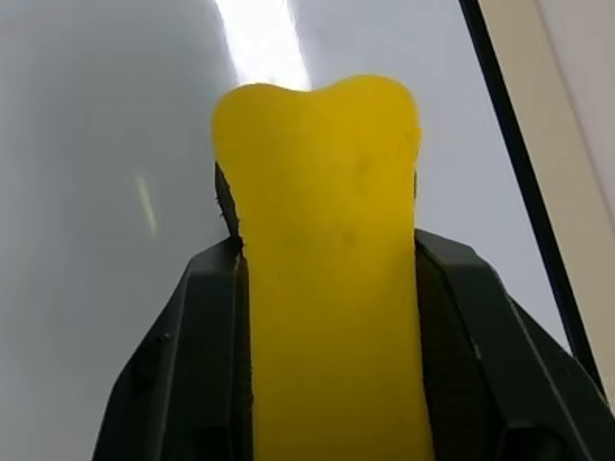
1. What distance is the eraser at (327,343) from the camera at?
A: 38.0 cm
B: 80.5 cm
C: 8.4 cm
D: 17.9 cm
C: 8.4 cm
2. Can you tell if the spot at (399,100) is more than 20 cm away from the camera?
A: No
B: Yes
A: No
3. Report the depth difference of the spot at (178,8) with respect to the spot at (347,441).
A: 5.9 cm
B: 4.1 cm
A: 5.9 cm
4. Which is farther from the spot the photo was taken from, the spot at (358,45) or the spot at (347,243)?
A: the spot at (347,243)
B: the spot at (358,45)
B: the spot at (358,45)
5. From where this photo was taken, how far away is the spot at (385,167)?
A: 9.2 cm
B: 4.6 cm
A: 9.2 cm
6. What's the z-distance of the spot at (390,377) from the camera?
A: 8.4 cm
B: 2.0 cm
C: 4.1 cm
A: 8.4 cm
